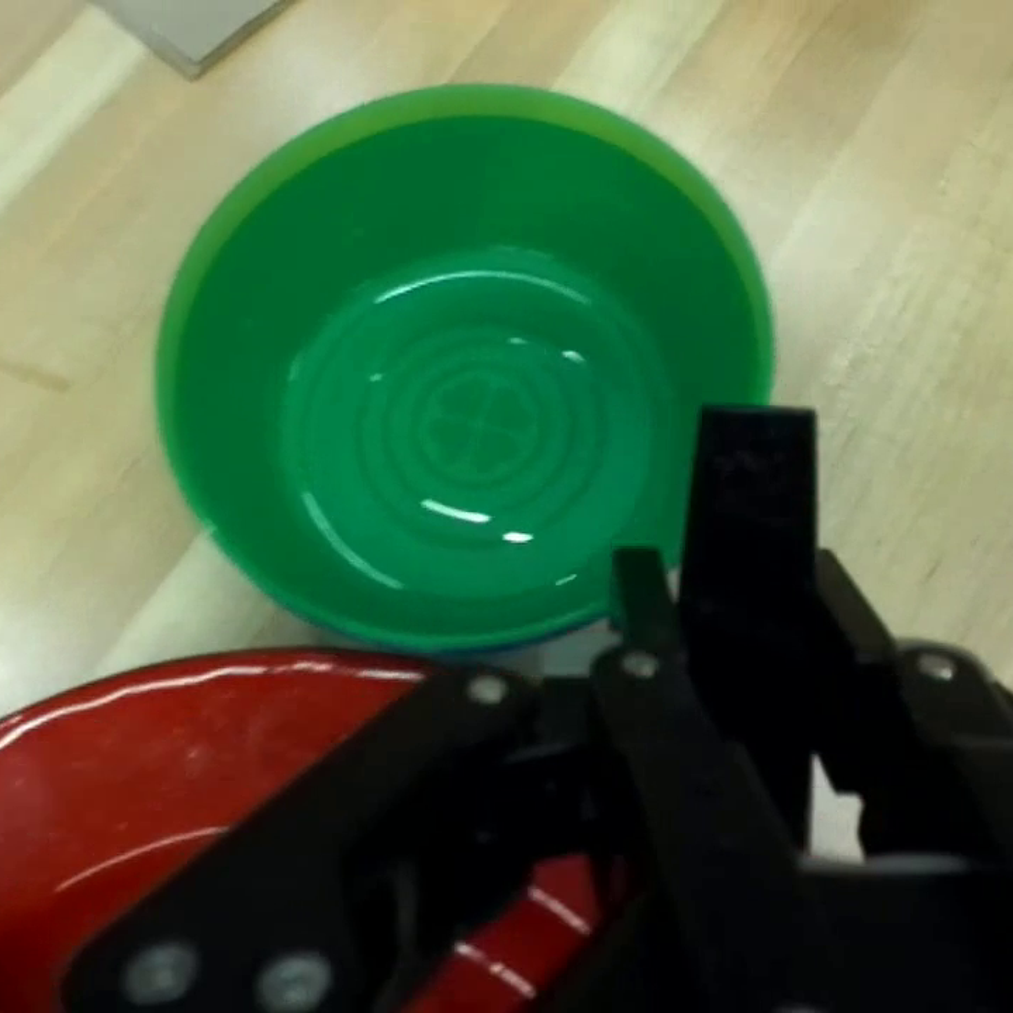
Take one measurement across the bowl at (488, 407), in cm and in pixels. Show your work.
True size ≈ 12.3 cm
Edge pixels: (309, 621), (601, 107)
Size in pixels = sqrt((601 - 309)^2 + (621 - 107)^2) = 591 px
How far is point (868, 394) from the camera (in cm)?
25.9
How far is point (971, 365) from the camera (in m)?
0.260
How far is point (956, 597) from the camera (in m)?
0.240
